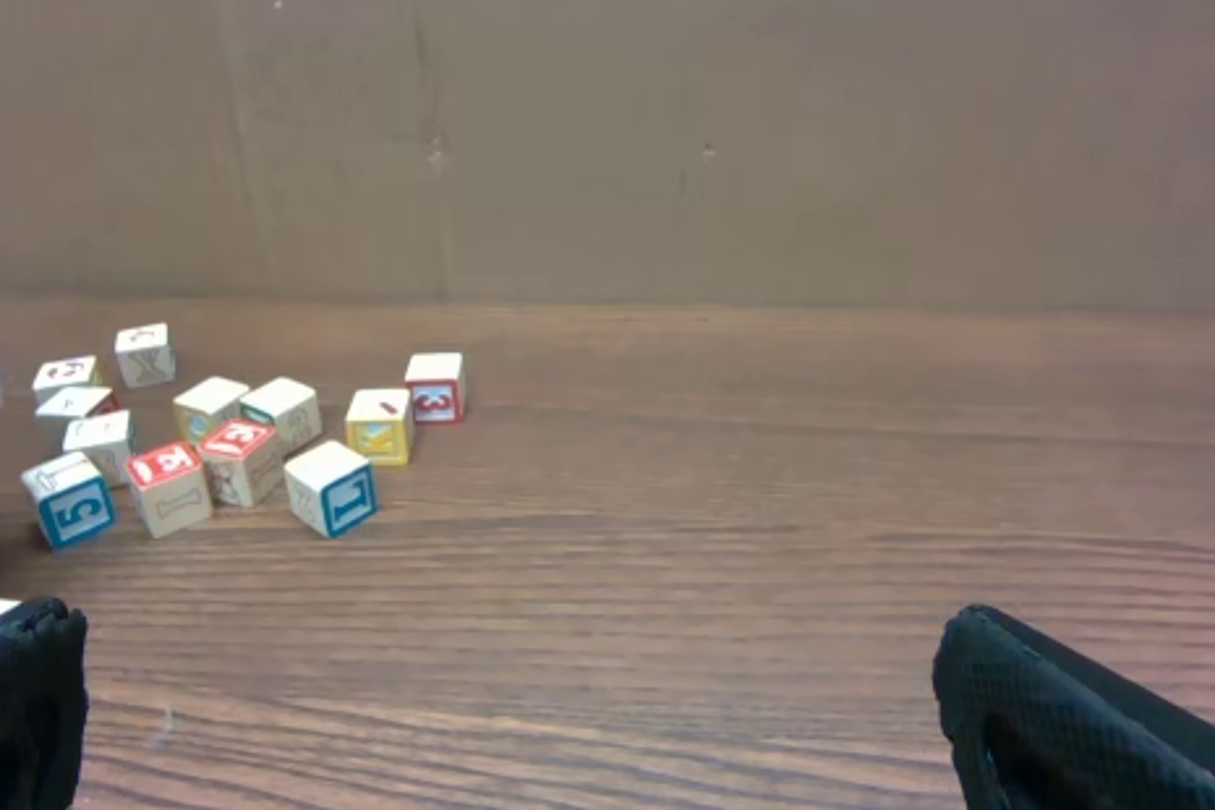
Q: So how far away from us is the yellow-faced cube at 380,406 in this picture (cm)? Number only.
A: 45.0
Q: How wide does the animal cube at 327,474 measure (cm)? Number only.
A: 4.1
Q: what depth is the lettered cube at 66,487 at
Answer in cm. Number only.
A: 39.6
